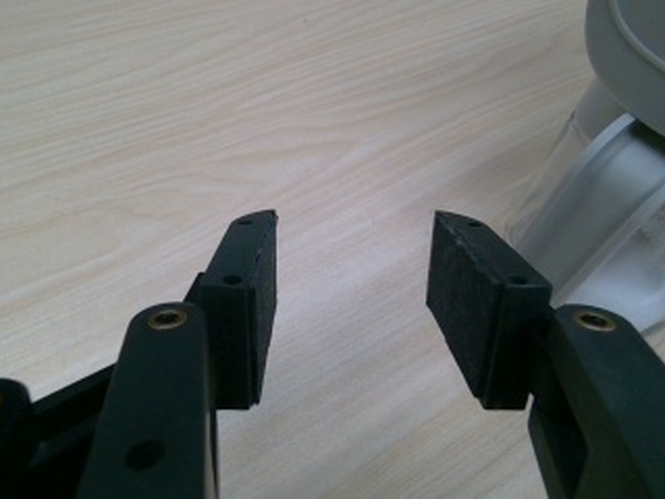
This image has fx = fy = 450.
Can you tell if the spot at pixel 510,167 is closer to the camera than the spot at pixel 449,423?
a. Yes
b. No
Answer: b. No
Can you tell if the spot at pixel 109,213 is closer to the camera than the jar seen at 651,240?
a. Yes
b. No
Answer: b. No
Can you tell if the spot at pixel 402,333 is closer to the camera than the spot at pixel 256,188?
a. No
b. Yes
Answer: b. Yes
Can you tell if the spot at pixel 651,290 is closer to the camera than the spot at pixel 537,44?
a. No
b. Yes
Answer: b. Yes
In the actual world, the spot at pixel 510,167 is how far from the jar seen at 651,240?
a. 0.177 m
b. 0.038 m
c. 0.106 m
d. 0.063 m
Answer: c. 0.106 m
